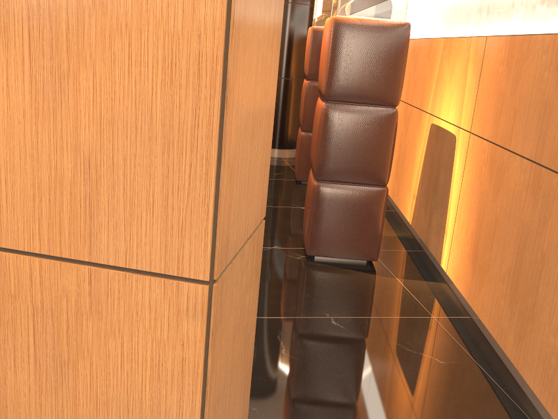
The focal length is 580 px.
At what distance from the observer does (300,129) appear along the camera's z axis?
19.2 feet

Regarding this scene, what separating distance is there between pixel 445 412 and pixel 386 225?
2.44 meters

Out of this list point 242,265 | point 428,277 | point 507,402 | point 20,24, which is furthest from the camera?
point 428,277

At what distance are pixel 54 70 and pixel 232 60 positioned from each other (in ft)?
0.93

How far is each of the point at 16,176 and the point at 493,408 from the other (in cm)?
206

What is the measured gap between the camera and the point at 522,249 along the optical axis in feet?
8.11

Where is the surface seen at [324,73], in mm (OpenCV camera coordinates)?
(267, -802, 3418)

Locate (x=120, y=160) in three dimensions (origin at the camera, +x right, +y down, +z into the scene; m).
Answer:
(-0.25, -0.08, 0.91)

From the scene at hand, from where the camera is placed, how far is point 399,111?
502 cm

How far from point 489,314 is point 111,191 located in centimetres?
228

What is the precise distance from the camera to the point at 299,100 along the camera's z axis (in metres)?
6.88

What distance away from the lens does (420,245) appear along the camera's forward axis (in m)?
4.23

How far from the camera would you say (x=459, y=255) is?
324 centimetres

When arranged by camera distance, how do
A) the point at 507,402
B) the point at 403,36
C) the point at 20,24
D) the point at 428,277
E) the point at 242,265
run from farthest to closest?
1. the point at 428,277
2. the point at 403,36
3. the point at 507,402
4. the point at 242,265
5. the point at 20,24

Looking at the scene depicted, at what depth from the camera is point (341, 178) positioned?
11.7ft

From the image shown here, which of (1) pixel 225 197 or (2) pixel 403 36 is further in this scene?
(2) pixel 403 36

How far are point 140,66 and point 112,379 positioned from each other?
54 centimetres

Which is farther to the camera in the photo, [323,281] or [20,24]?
[323,281]

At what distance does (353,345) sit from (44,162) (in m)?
2.05

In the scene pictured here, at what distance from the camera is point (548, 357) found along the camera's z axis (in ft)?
7.18

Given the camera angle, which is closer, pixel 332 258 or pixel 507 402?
pixel 507 402

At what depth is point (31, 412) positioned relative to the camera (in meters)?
1.07

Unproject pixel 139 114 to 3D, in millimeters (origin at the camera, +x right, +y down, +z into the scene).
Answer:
(-214, -145, 888)
